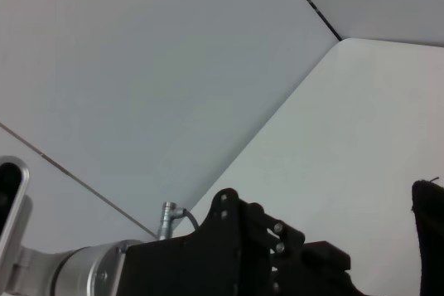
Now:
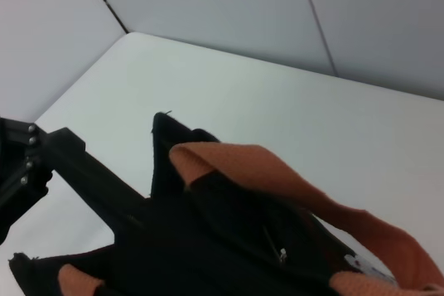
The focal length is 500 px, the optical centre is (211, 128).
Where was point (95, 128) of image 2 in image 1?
[312, 148]
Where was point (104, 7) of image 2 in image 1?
[314, 13]
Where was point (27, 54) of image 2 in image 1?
[238, 73]
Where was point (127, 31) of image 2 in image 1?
[340, 38]
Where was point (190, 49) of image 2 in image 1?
[421, 49]
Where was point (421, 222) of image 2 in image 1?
out of view
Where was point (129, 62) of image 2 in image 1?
[345, 71]
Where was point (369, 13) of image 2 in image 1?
out of view
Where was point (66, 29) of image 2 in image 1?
[275, 43]
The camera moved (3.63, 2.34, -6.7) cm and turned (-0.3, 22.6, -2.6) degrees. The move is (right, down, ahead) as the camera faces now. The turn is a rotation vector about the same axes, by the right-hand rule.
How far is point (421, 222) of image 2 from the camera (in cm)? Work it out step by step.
Same point in image 1: out of view, so can't triangulate
Depth by eye ≈ 40.9 cm
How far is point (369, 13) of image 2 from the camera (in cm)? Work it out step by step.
Same point in image 1: out of view, so can't triangulate
Depth by eye ≈ 46.4 cm
